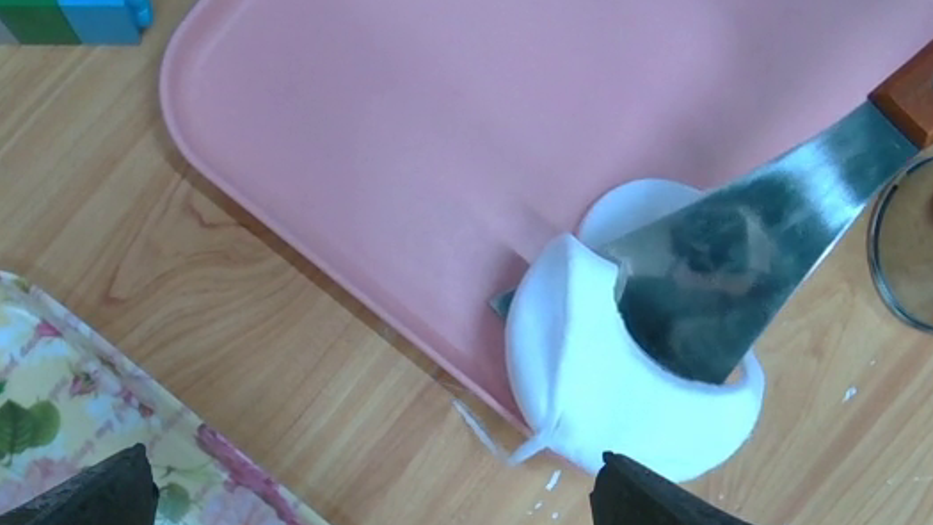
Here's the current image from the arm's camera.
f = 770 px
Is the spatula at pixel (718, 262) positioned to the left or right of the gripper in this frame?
Right
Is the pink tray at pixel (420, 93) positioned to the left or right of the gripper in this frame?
Right
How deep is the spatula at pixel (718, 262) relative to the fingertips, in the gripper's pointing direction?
About 9.5 centimeters
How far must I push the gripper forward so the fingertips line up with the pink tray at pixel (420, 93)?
About 16.6 centimeters
